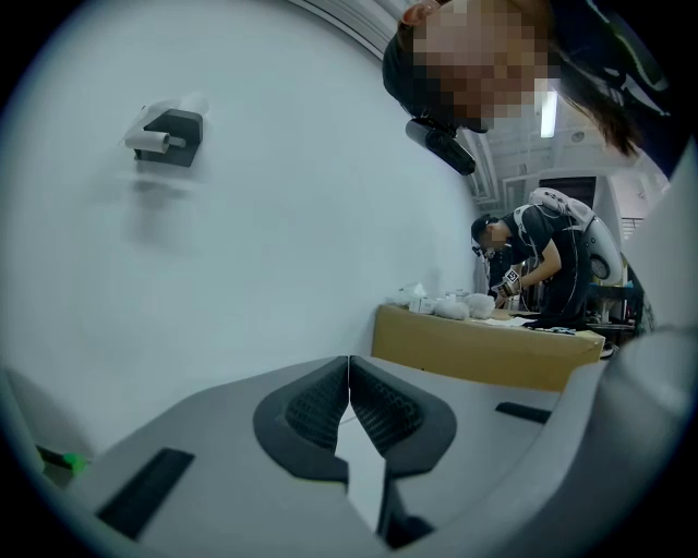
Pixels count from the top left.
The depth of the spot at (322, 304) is 56.7cm.
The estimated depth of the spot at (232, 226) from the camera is 37.9cm.
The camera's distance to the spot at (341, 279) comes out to 61.4cm.
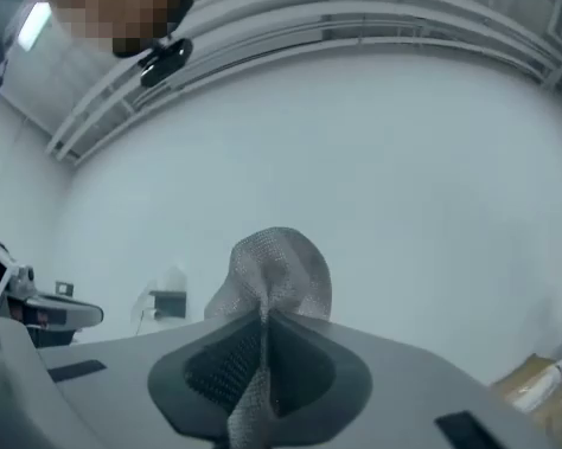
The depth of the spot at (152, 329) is 60.2cm.
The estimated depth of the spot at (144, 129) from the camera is 127.5cm.
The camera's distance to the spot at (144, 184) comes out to 95.0cm.
